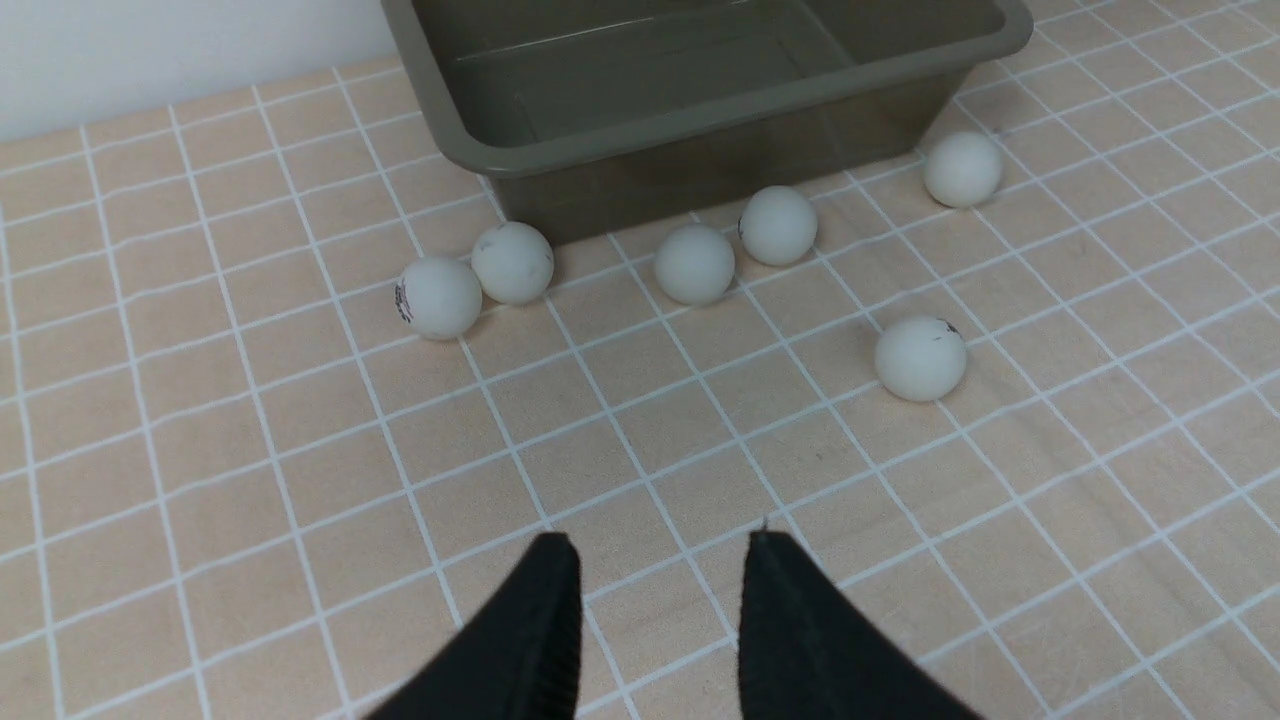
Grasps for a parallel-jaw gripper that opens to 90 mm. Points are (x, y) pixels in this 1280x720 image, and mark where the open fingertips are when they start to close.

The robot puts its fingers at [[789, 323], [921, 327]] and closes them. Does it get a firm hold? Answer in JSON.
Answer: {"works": false, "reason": "slips"}

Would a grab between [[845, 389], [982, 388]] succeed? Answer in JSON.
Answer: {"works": true}

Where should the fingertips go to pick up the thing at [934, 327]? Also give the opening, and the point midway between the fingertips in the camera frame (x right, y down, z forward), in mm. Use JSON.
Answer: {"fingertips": [[849, 349], [973, 405]], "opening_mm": 61, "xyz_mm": [125, 2, 424]}

